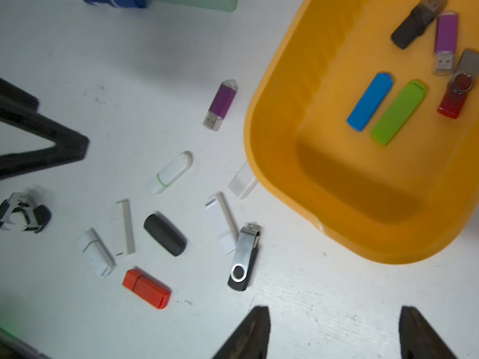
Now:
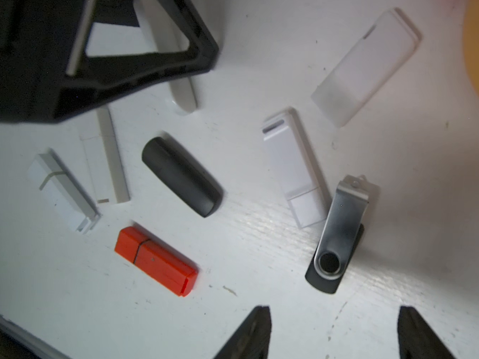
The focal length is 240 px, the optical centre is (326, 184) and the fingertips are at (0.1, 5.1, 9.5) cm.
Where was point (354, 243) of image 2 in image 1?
[251, 259]
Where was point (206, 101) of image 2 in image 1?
[179, 193]
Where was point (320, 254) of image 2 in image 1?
[234, 267]
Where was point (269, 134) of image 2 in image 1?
[208, 206]
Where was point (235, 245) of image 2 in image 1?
[192, 272]
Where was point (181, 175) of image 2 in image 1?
[164, 233]
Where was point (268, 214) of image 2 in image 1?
[210, 250]
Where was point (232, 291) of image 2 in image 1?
[190, 302]
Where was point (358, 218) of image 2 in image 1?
[251, 244]
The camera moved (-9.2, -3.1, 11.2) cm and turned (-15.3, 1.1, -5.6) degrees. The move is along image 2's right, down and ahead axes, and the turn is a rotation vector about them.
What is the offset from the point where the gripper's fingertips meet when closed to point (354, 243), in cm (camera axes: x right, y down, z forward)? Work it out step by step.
In image 1: (251, 259)
Lens distortion: small
Corrected for the turn = (251, 259) rotated by (15.3, -1.1, 5.6) degrees = (245, 185)
Parallax in x = 245 − 354 = -109 px
Pixels from centre = 245 − 326 = -81 px
Depth = (focal length × move right − pixels from centre × move ahead) / parallax = (240 × (-9.2) − (-81) × 11.2) / (-109) = (-2208 − (-907.2)) / (-109) = -1300.8 / (-109) = 11.9 cm
Right of the camera ≈ 1.4 cm
Down from the camera ≈ 2.7 cm
Offset = (right, down, depth) − fingertips = (1.4, 2.7, 11.9) − (0.1, 5.1, 9.5) = (1.3, -2.4, 2.4) cm
If I closed now, would that point be between the fingertips? no
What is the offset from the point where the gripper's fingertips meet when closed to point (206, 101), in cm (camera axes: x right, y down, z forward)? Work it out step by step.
In image 1: (179, 193)
Lens distortion: small
Corrected for the turn = (179, 193) rotated by (15.3, -1.1, 5.6) degrees = (170, 112)
Parallax in x = 170 − 206 = -36 px
Pixels from centre = 170 − 326 = -156 px
Depth = (focal length × move right − pixels from centre × move ahead) / parallax = (240 × (-9.2) − (-156) × 11.2) / (-36) = (-2208 − (-1747.2)) / (-36) = -460.8 / (-36) = 12.8 cm
Right of the camera ≈ -6.4 cm
Down from the camera ≈ -4.1 cm
Offset = (right, down, depth) − fingertips = (-6.4, -4.1, 12.8) − (0.1, 5.1, 9.5) = (-6.5, -9.2, 3.3) cm
If I closed now, would that point be between the fingertips? no
